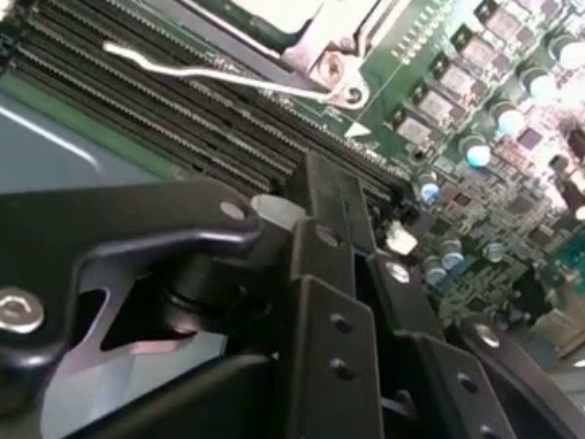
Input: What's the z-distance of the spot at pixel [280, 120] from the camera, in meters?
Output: about 0.213 meters
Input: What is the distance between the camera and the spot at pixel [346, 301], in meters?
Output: about 0.099 meters
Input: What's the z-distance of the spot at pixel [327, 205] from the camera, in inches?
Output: about 5.3 inches
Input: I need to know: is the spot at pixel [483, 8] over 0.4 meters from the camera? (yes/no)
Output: no
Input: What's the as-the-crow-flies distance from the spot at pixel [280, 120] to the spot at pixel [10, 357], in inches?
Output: about 6.2 inches
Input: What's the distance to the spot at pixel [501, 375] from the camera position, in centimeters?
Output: about 10.7 centimeters
